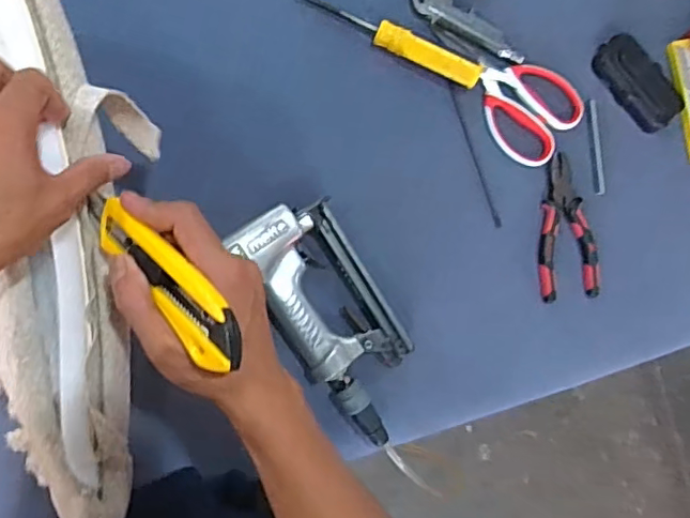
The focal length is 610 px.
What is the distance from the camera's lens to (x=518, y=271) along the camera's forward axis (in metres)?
0.66

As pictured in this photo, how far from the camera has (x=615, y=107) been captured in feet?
2.22

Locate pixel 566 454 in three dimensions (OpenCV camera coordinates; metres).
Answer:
(0.520, 0.461, 1.434)

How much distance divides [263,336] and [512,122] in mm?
417

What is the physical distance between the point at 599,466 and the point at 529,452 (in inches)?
7.19

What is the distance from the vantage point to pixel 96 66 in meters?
0.59

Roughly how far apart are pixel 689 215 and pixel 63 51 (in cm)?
63.2

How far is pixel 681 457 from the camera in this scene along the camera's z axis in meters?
1.42

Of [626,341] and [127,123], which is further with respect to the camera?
[626,341]

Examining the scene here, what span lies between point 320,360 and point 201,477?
15.2cm

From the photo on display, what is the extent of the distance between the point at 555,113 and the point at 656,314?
24.1 centimetres

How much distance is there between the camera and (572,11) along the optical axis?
68.2 centimetres

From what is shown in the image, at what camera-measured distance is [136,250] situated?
34.9 cm

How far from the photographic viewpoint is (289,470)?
0.36 meters

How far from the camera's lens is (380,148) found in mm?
634

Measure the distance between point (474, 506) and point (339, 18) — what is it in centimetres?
112.9

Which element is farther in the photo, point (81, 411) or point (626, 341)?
point (626, 341)

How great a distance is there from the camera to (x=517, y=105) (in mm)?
658

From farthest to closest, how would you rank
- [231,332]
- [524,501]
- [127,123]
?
1. [524,501]
2. [127,123]
3. [231,332]

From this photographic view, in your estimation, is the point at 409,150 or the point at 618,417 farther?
the point at 618,417

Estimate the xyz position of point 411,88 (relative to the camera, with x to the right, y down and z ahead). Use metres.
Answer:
(0.067, -0.174, 0.636)

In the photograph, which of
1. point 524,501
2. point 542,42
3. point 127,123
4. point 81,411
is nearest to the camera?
point 81,411

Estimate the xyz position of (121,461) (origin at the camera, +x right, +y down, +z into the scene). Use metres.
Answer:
(-0.145, 0.132, 0.381)
